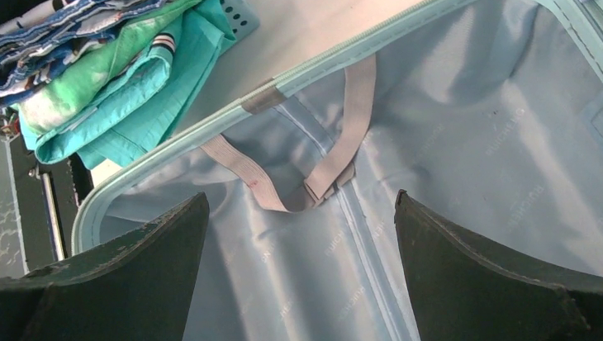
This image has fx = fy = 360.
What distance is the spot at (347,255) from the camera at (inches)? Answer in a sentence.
Seen from the camera, the spot at (347,255) lies at a depth of 13.2 in.
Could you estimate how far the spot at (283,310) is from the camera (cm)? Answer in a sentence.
From where the picture was taken, the spot at (283,310) is about 33.7 cm away.
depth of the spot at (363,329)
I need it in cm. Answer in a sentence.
The spot at (363,329) lies at roughly 31.8 cm from the camera.
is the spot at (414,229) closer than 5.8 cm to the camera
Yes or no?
no
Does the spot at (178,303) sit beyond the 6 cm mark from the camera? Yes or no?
yes
